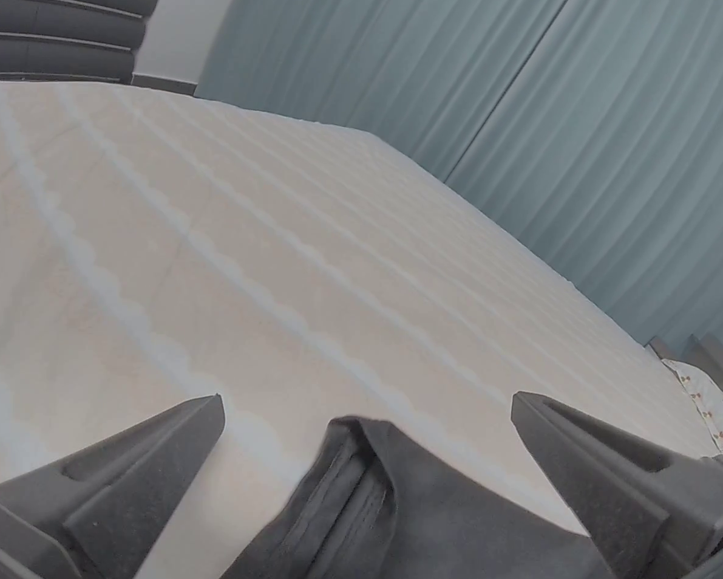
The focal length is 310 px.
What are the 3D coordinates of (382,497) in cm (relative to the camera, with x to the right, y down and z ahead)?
(0.9, 9.9, 13.7)

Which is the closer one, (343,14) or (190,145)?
(190,145)

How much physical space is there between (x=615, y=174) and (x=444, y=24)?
3.229ft

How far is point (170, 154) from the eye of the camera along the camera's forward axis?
26.8 centimetres

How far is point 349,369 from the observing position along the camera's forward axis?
0.659 feet

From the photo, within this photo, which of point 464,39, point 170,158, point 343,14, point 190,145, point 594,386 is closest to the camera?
point 170,158

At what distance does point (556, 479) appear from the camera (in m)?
0.069

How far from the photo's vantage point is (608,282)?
1211mm

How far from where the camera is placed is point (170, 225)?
8.04 inches

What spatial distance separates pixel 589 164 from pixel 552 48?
511mm

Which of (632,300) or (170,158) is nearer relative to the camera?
(170,158)

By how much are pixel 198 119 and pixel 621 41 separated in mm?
1555

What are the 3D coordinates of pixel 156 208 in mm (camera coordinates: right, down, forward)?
(-154, -57, 206)

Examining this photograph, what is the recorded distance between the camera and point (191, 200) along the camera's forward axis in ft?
0.778

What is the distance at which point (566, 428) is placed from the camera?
0.226 ft

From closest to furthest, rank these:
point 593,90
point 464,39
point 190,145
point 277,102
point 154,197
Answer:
point 154,197 < point 190,145 < point 593,90 < point 464,39 < point 277,102

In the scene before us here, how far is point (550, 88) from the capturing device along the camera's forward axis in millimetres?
996

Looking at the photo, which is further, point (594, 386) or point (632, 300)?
point (632, 300)

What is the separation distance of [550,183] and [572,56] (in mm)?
550

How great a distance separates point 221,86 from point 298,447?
2.145 m

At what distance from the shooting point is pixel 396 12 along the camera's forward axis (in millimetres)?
1101

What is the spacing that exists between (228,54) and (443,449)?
2.141 metres

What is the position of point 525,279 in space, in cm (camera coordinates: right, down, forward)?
(35.3, -1.6, 63.3)
